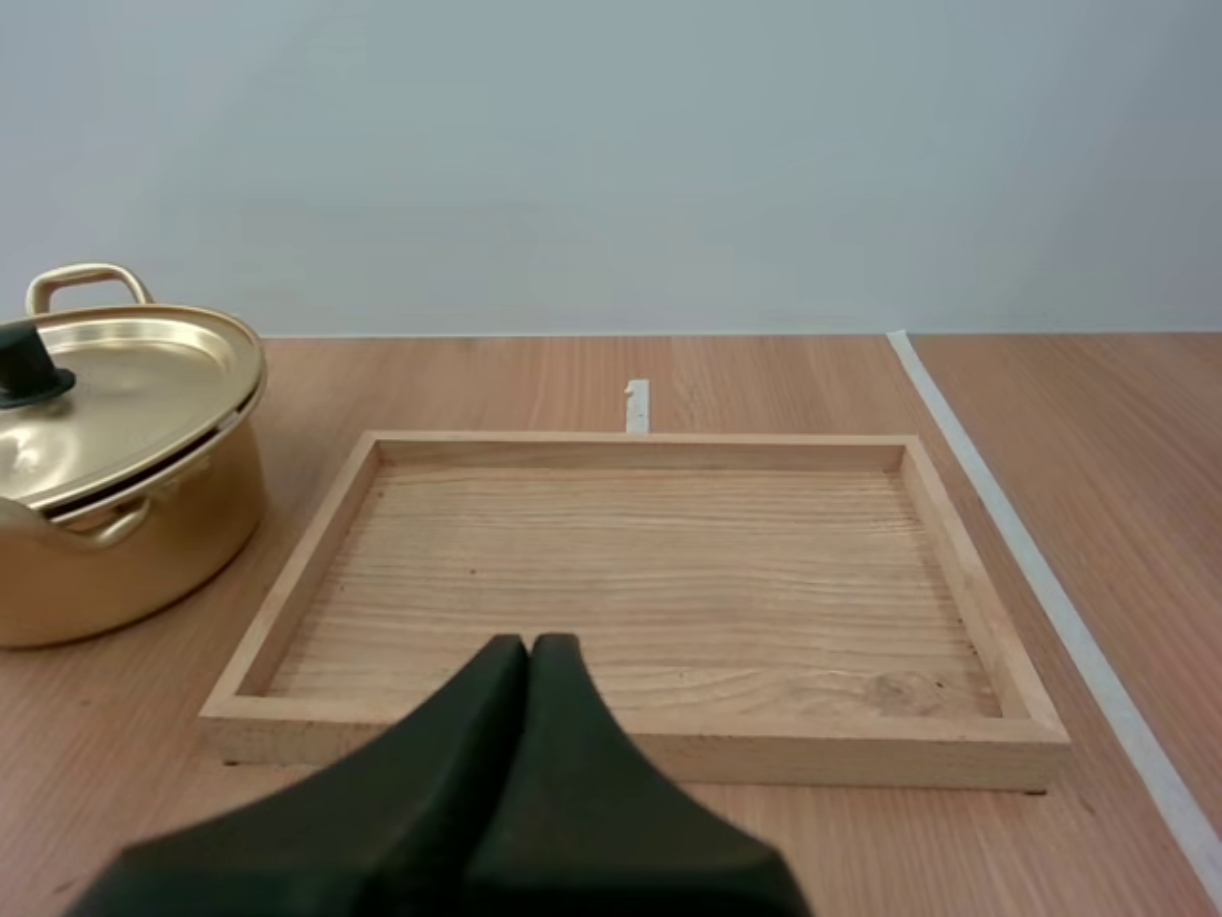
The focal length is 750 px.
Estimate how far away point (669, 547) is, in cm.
30.6
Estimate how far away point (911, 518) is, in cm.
31.5
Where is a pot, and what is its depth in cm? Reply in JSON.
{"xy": [115, 518], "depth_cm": 25.2}
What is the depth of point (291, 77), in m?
0.397
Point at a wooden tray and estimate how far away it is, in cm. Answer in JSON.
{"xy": [631, 575], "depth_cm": 29.3}
